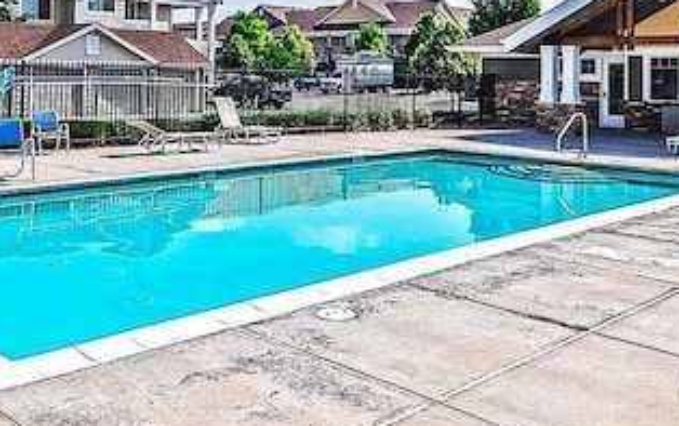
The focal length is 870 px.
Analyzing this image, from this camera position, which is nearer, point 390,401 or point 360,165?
point 390,401

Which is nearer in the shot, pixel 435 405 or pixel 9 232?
pixel 435 405

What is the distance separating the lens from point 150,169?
583 inches

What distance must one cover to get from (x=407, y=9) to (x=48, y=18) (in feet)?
133

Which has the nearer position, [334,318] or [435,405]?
[435,405]

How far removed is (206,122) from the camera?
860 inches

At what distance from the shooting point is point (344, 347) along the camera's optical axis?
524cm

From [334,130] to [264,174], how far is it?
809 cm

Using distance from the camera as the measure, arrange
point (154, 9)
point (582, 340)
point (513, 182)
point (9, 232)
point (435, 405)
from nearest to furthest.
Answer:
1. point (435, 405)
2. point (582, 340)
3. point (9, 232)
4. point (513, 182)
5. point (154, 9)

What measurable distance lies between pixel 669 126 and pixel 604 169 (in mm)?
7491

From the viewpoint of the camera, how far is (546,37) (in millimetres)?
23047

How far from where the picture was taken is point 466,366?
16.3 feet

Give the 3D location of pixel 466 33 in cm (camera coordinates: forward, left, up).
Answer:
(4855, -697, 1001)

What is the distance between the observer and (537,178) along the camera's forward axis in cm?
1644

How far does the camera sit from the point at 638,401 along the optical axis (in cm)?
456

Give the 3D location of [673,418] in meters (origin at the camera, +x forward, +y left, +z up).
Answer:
(4.36, -1.58, -0.97)

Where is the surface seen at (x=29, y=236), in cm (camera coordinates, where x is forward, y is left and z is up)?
(1033, 380, -29)

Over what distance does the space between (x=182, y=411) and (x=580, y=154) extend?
49.3ft

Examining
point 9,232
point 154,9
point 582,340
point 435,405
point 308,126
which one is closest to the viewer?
point 435,405

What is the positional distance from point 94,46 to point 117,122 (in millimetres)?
5129

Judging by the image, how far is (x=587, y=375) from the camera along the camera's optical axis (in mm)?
4887

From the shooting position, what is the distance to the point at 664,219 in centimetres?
1012

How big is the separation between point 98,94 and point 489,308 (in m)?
19.1
